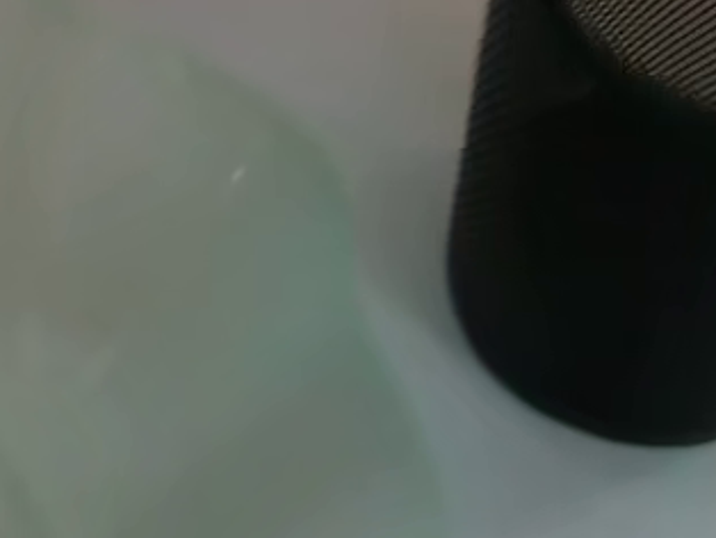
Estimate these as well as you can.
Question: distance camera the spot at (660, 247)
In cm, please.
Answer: Around 21.0 centimetres.

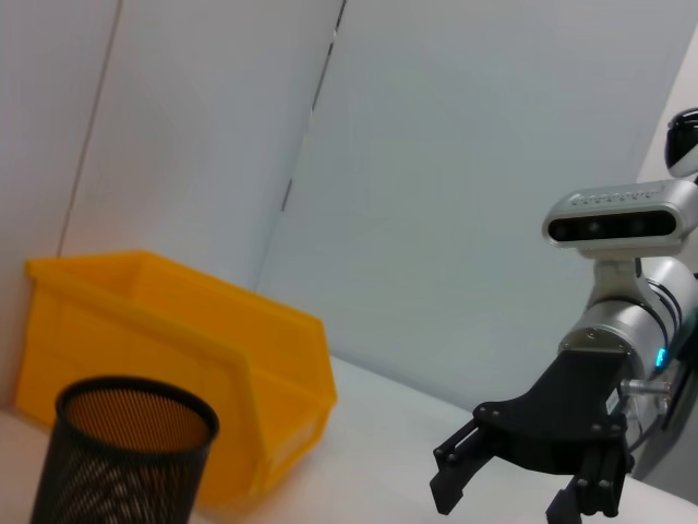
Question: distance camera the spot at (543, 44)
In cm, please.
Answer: Around 77.9 centimetres.

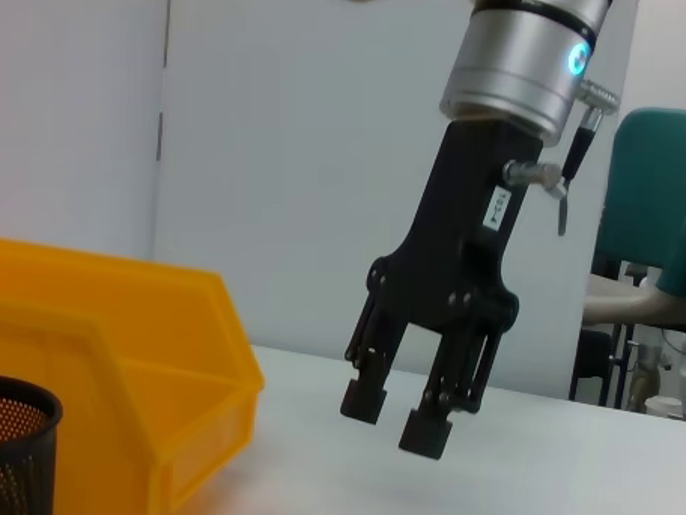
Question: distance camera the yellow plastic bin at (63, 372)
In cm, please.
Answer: Around 41.6 centimetres.

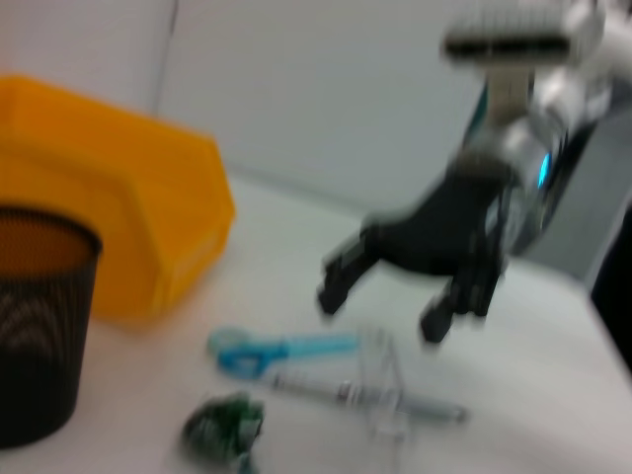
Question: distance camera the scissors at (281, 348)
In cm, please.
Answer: Around 44.1 centimetres.

